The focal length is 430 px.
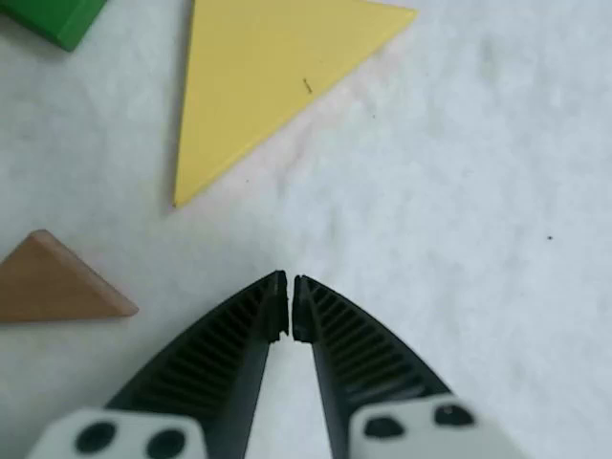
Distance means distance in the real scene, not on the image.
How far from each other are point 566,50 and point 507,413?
123mm

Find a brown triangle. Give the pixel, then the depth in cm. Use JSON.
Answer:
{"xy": [54, 287], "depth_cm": 11.4}

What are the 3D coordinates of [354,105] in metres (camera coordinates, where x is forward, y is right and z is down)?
(0.137, 0.012, -0.039)

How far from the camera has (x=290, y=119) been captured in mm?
134

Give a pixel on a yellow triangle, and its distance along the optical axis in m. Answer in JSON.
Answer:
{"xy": [258, 76], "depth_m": 0.131}

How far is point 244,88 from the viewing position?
13.0cm

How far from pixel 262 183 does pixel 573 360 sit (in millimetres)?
117

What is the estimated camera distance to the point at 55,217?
122mm

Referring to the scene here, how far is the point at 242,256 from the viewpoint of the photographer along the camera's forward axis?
0.129 m

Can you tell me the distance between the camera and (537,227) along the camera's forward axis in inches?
5.62

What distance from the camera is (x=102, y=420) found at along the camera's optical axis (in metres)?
0.075

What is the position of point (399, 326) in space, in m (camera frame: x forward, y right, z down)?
(0.136, 0.026, 0.031)

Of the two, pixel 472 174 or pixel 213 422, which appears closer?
pixel 213 422

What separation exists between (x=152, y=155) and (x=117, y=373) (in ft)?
0.208

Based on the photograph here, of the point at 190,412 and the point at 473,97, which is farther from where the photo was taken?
the point at 473,97

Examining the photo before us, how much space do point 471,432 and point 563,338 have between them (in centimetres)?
8.9

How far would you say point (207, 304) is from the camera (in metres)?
0.128

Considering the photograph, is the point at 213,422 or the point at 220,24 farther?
the point at 220,24

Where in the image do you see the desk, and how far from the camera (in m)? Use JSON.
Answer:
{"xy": [478, 191], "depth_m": 0.141}

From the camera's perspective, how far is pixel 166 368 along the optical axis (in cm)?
9.2
